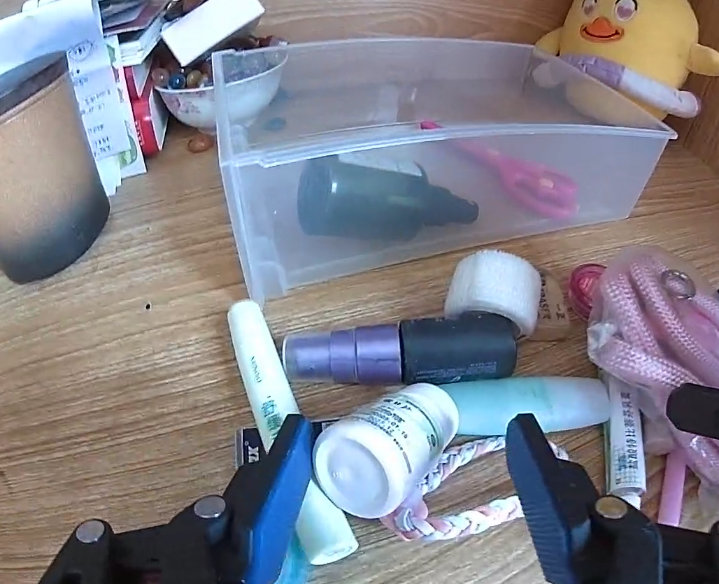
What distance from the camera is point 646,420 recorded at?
141 mm

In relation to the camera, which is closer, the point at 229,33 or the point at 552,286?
the point at 552,286

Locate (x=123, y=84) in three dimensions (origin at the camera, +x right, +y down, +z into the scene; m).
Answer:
(-0.161, -0.138, 0.232)

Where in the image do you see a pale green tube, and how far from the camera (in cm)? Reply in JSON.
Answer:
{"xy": [265, 382], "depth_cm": 14.6}

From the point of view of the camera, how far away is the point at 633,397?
144 millimetres

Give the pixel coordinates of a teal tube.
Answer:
[538,403]

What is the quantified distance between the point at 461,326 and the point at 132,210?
222 mm

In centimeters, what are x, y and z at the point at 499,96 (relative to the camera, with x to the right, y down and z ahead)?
(11.4, -16.9, 32.6)

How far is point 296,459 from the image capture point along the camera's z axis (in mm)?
99

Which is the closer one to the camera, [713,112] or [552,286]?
[552,286]

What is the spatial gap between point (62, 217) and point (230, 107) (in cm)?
13.7

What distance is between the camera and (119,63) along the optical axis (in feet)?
0.725

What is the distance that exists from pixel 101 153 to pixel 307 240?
0.200m

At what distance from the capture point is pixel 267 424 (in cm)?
13.5

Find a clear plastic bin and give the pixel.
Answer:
(587,186)

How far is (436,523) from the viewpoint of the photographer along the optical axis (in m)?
0.117

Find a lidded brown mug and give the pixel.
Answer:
(27, 165)

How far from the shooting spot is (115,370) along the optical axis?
172 mm

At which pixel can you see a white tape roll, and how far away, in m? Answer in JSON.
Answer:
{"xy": [492, 287], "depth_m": 0.157}

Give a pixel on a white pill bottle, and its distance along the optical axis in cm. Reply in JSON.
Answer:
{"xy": [384, 459], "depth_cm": 10.5}

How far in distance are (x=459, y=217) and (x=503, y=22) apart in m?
0.326

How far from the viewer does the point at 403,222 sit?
0.193m
